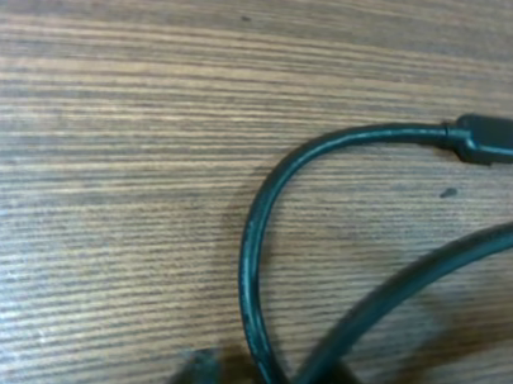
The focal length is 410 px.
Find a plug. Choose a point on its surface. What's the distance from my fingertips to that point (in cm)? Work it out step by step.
Where the fingertips would meet: pixel (267, 373), depth ≈ 9.5 cm
Plug: pixel (487, 136), depth ≈ 13.6 cm
Ahead = object depth - fingertip depth = 13.6 - 9.5 = 4.1 cm
Right of the fingertips ≈ 7.3 cm
Down from the fingertips ≈ -6.4 cm
Straight-line distance = √(ahead² + right² + down²) = √(4.1² + 7.3² + (-6.4)²) = 10.5 cm
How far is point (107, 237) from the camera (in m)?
0.105
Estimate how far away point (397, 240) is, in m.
0.129
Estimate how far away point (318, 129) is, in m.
0.128
